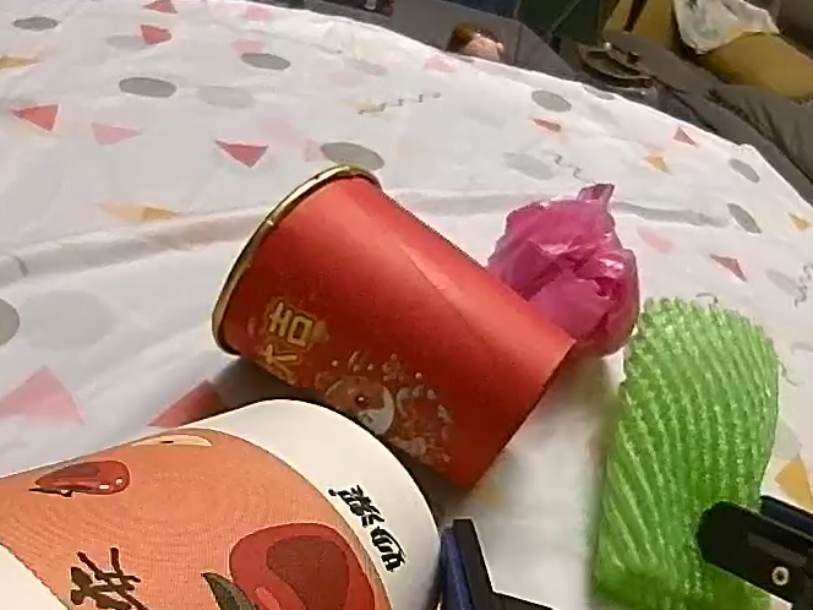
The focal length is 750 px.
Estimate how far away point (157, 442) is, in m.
0.10
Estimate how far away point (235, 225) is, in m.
0.29
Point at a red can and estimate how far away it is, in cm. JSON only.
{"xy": [344, 294], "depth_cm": 19.1}
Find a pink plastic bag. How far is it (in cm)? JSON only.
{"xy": [561, 255], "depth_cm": 25.5}
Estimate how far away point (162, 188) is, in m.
0.30
